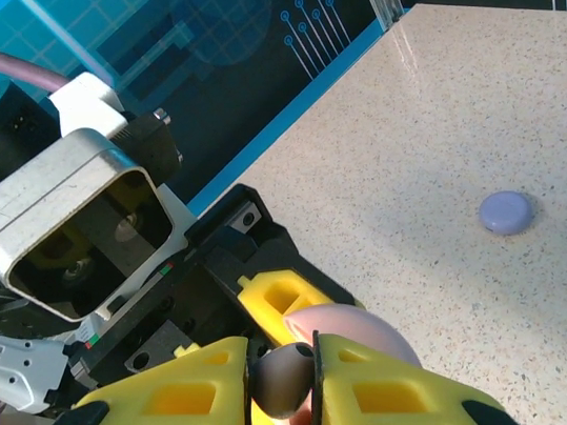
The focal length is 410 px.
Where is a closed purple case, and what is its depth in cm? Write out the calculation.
Position in the image: (507, 213)
Edge pixels: (507, 190), (507, 235)
Size in pixels = 235 − 190 = 45 px
Actual size ≈ 4.8 cm
Distance = focal length × actual size ÷ size in pixels = 410 × 4.8 ÷ 45 = 43.7 cm
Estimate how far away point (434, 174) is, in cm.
51.9
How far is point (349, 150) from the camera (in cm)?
63.0
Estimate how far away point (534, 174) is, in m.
0.447
